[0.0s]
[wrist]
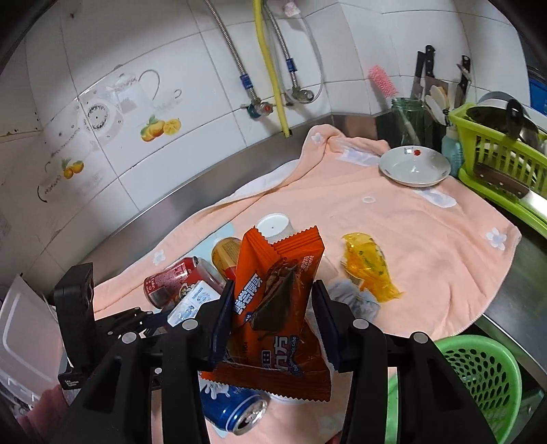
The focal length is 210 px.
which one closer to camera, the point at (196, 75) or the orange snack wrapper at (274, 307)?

the orange snack wrapper at (274, 307)

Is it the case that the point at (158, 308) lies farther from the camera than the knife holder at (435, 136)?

nope

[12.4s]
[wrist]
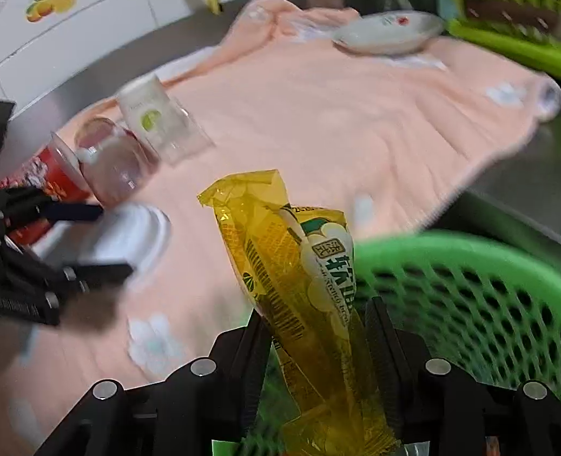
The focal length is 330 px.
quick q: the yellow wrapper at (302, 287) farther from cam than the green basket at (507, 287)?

nope

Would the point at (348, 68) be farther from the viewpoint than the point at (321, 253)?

yep

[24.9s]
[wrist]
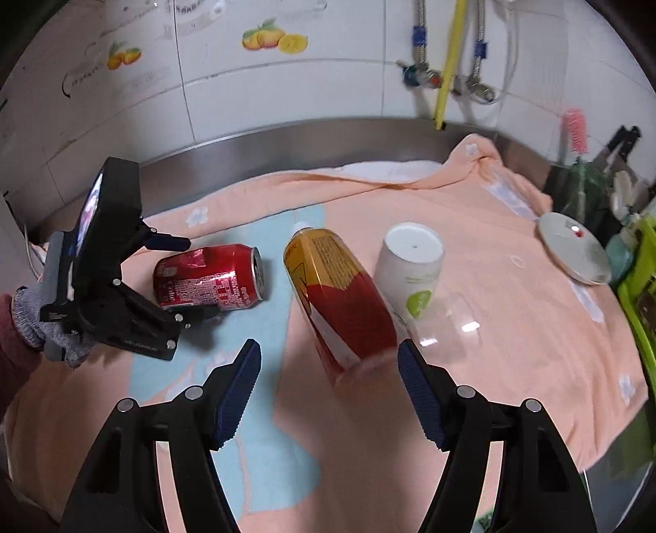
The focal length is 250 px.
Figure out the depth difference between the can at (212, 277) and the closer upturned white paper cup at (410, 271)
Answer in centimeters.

roughly 3.0 cm

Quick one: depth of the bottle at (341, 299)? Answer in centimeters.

roughly 18.0 cm

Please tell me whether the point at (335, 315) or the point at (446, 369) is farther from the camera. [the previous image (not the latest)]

the point at (335, 315)

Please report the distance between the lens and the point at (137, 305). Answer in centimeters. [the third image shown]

roughly 14.6 cm

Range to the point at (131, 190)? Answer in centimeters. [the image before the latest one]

roughly 31.0 cm

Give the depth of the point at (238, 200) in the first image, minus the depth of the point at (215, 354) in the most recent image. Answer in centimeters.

28.3 cm

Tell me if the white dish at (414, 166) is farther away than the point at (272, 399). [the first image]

yep

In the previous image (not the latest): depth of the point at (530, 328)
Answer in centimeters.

roughly 19.4 cm

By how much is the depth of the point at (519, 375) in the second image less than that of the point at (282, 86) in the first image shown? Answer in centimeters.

25.3 cm

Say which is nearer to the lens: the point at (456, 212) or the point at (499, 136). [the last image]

the point at (456, 212)

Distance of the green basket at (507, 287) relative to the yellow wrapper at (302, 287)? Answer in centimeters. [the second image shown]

roughly 19.1 cm

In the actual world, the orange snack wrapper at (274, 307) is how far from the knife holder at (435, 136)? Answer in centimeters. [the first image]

roughly 63.0 cm

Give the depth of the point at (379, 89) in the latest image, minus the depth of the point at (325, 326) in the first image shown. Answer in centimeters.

25.5 cm

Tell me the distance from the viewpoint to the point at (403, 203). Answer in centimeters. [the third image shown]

roughly 37.3 cm

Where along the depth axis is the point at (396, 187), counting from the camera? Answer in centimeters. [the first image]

roughly 39.1 cm

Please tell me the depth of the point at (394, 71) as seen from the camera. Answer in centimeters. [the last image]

roughly 31.6 cm

